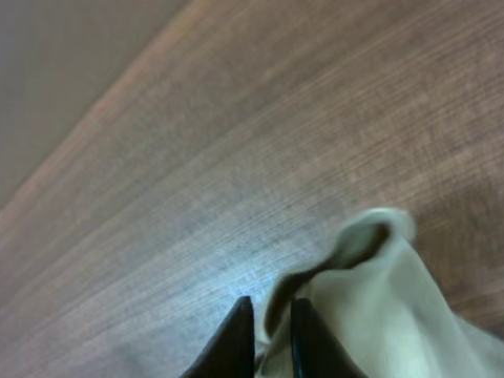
How far should the hand move laterally to line up with the tan cloth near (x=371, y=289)? Tell me briefly.
Probably 3.4 cm right.

Robot, how far forward along the gripper's axis is the tan cloth from your fingertips? Tell me briefly.
Roughly 2.8 cm ahead of the tips.

